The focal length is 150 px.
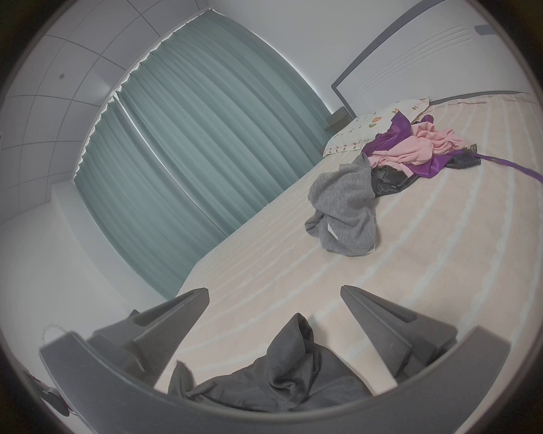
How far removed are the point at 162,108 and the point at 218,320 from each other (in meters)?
1.940

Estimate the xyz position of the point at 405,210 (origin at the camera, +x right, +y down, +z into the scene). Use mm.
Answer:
(260, -13, 221)

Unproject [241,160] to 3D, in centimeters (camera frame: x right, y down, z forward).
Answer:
(-28.6, -55.4, 137.3)

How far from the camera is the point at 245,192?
1469mm

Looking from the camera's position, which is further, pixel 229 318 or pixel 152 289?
pixel 152 289

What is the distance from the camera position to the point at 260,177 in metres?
1.435

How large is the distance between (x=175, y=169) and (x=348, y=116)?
68.43 inches

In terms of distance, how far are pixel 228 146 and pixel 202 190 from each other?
1.697 ft

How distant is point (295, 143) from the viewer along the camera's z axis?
1.357 meters

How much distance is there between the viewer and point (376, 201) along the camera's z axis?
30.4 centimetres

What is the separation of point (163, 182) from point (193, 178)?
1.239 ft

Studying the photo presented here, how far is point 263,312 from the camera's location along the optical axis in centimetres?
27.9

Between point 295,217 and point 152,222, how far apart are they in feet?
5.928

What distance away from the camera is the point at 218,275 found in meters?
0.630

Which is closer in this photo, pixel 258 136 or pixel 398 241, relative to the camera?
pixel 398 241

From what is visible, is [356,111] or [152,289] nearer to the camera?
[356,111]

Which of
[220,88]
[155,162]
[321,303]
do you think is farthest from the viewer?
[155,162]

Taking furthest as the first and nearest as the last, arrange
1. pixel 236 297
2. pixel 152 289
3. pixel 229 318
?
pixel 152 289 > pixel 236 297 > pixel 229 318

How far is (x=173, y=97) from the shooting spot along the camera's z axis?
1091 millimetres

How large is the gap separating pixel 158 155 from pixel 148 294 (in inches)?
77.99

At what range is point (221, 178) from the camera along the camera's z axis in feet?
4.627

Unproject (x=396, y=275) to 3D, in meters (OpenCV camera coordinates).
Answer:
(0.175, 0.082, 0.158)

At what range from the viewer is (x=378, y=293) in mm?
160
